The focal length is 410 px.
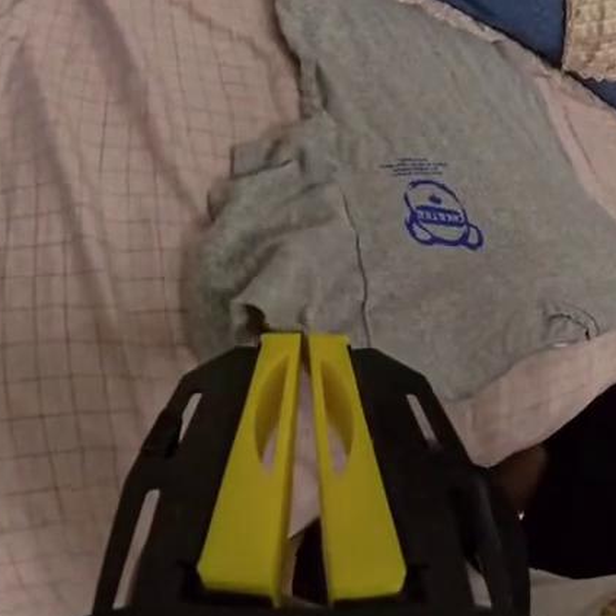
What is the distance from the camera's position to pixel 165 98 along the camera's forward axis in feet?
1.037

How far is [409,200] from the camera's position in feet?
1.362

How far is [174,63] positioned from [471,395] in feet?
1.407

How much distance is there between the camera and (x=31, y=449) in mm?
210

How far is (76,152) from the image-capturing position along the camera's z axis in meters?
0.269

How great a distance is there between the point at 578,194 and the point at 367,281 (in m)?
0.572

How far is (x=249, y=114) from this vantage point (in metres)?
0.358

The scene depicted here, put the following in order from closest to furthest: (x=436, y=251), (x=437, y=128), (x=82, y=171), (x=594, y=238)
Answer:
(x=82, y=171) → (x=436, y=251) → (x=437, y=128) → (x=594, y=238)

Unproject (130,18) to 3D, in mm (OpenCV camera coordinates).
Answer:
(-173, -286, 323)

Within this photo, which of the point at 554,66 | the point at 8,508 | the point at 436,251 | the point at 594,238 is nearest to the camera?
the point at 8,508

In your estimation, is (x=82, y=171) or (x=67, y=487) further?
(x=82, y=171)

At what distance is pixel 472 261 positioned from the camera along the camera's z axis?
434 millimetres

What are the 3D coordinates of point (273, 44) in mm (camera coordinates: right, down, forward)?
(-38, -290, 399)

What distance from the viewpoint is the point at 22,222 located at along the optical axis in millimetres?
242

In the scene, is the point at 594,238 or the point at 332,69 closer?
the point at 332,69

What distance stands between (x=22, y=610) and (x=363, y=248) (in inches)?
15.72

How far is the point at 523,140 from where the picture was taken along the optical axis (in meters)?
0.603

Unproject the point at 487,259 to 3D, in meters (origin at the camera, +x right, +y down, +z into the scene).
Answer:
(0.206, -0.057, 0.445)

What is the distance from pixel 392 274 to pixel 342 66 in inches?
10.26

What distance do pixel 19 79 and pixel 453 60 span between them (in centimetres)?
61.2

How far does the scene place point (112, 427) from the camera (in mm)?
238

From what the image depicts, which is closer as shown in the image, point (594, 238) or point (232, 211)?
point (232, 211)

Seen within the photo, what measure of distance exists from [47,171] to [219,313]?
0.169 m
